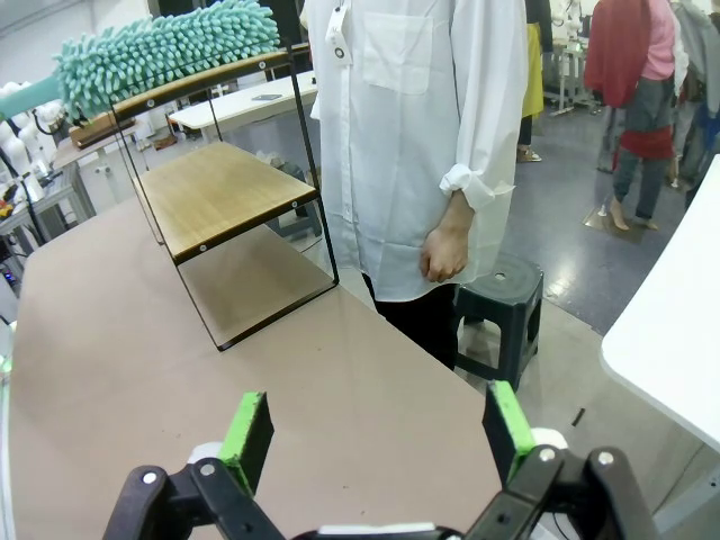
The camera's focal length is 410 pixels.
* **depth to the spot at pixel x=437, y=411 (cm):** 42.4
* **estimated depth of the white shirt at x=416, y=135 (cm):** 63.2
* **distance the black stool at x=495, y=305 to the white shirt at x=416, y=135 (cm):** 70.4
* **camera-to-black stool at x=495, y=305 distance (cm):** 117.8
